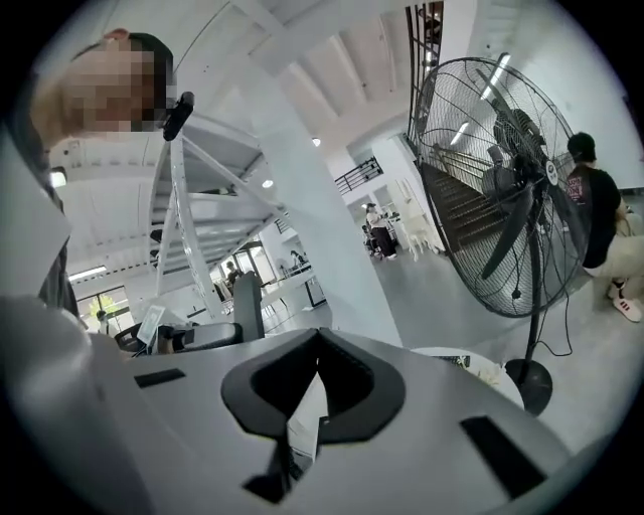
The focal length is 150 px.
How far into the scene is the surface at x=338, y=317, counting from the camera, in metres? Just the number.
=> 0.693
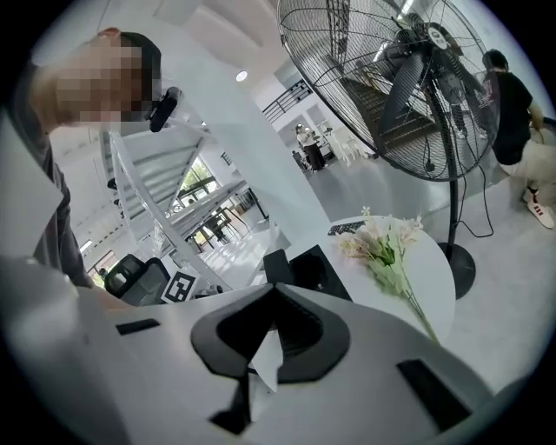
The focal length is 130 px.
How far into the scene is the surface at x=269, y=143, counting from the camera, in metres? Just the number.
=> 0.580
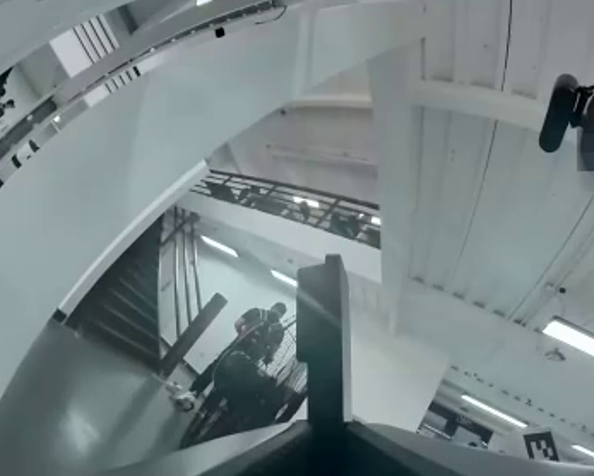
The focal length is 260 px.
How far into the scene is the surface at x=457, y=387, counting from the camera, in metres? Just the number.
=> 3.311
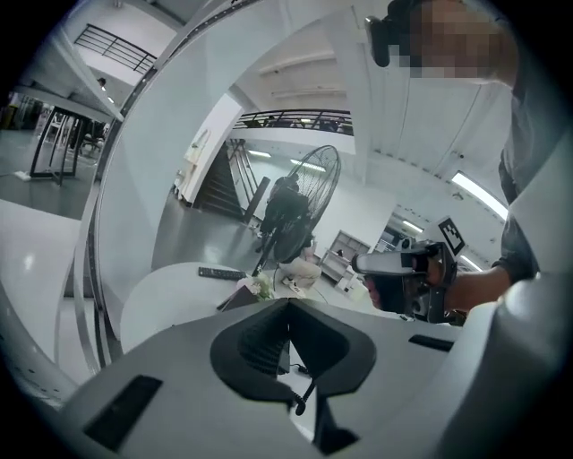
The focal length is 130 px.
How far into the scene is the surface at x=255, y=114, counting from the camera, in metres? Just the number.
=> 4.282
